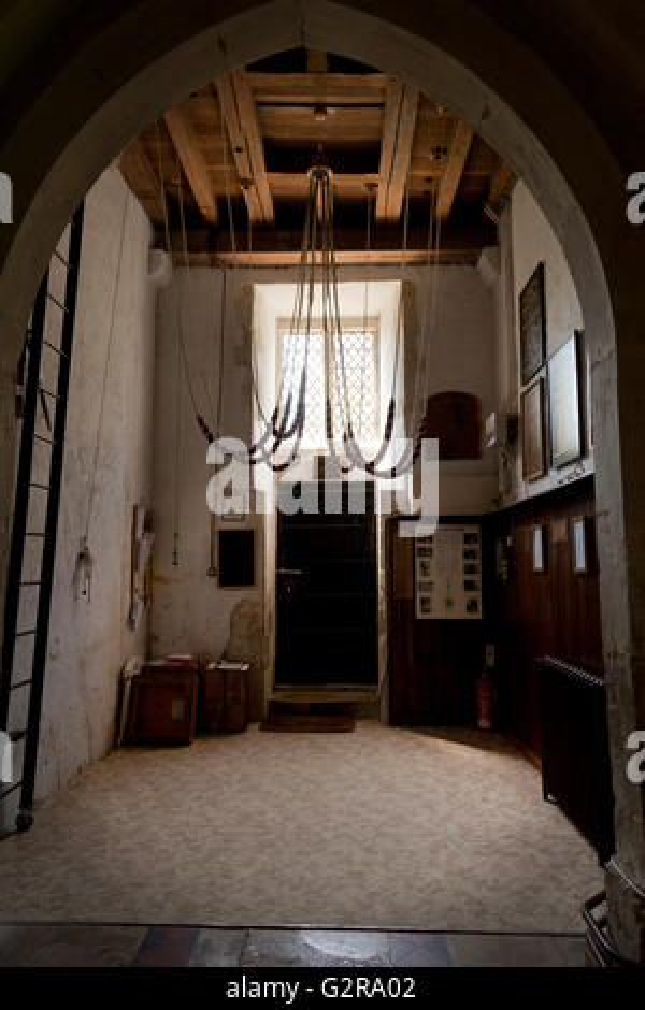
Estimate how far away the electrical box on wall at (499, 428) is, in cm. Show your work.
Edges: (501, 413), (501, 447)
Physical size ≈ 28.1 cm
Size in the image = 447 - 413 = 34 px
Focal length ≈ 620 px
Depth = focal length × physical size / size in the image = 620 × 28.1 / 34 = 512.4 cm
